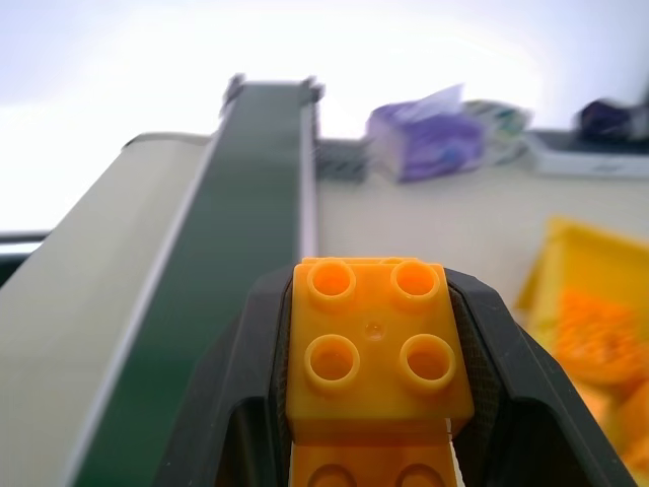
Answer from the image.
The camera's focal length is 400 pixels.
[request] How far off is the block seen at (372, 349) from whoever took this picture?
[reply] 0.074 meters
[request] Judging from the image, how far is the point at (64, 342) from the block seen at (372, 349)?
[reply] 0.275 meters
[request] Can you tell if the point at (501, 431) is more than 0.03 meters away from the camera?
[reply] yes
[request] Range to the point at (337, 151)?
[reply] 0.463 meters
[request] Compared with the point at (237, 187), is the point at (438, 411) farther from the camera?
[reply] no
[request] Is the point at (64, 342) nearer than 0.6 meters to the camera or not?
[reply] yes
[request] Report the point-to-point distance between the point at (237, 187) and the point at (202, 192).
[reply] 0.027 meters
